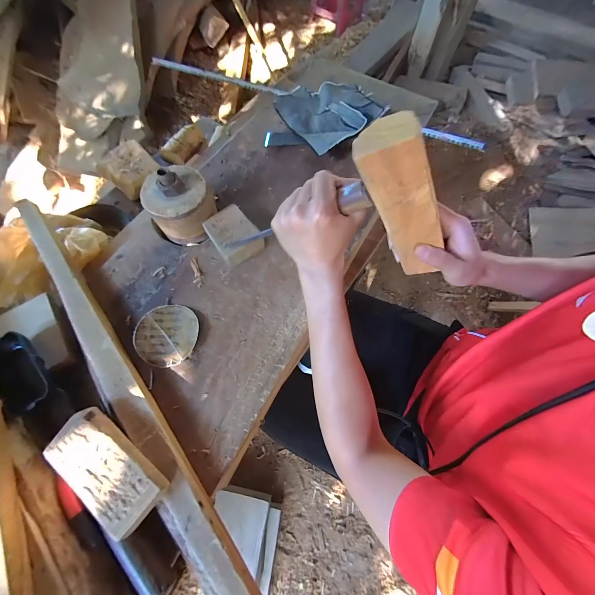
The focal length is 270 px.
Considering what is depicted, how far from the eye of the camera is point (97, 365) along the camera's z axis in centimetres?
35.7

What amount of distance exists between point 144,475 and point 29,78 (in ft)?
7.259

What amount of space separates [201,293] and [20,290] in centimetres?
37.9

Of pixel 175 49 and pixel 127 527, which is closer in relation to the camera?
pixel 127 527

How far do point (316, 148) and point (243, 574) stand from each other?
643 millimetres

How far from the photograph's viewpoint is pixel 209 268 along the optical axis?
1.458ft

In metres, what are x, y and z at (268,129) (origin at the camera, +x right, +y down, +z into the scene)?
(-0.062, -0.358, 0.570)

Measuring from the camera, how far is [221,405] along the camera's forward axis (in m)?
0.366

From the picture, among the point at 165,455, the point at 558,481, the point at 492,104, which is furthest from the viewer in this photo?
the point at 492,104

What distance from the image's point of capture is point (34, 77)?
4.781 ft

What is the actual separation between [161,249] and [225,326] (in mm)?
184

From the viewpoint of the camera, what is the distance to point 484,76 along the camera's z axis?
67.35 inches

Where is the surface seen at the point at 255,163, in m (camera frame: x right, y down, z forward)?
(-0.082, -0.263, 0.525)

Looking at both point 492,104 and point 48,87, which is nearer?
point 48,87

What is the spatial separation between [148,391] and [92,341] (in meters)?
0.108

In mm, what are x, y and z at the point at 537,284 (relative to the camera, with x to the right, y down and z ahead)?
(331, -18, 368)

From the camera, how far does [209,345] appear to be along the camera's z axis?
399mm

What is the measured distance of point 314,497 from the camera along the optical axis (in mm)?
971

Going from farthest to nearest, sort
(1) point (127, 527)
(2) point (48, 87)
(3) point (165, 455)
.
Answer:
(2) point (48, 87), (3) point (165, 455), (1) point (127, 527)

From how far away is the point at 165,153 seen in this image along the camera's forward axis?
0.635 metres

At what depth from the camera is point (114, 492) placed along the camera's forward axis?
0.289m

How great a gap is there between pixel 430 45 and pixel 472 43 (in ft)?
1.260

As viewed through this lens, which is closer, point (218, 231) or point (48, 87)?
point (218, 231)
